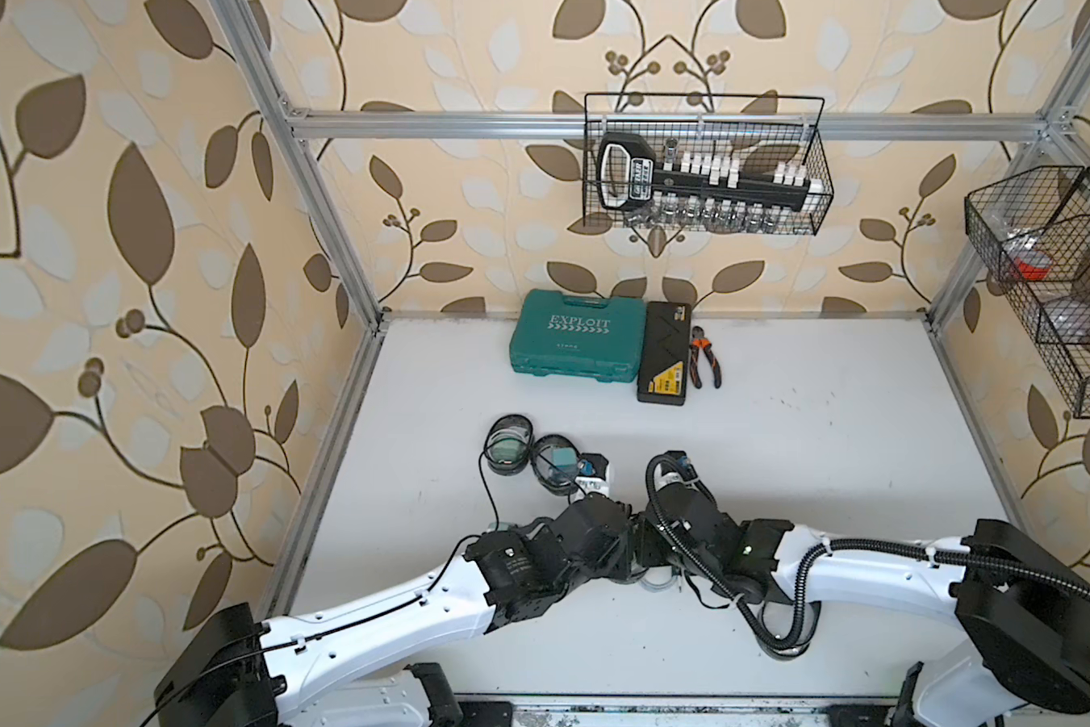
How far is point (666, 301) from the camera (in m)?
1.236
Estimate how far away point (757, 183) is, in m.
0.843
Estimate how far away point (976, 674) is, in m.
0.519
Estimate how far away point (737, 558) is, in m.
0.633
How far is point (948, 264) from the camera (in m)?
1.162
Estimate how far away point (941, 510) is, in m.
0.961
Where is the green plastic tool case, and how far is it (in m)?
(558, 336), 1.142 m
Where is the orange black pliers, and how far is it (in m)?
(699, 343), 1.169 m
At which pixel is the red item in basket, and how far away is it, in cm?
(1031, 258), 81.2 cm
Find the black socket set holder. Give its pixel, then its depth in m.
(630, 174), 0.860 m
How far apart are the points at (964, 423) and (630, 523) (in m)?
0.757
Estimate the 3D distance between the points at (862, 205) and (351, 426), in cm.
100.0
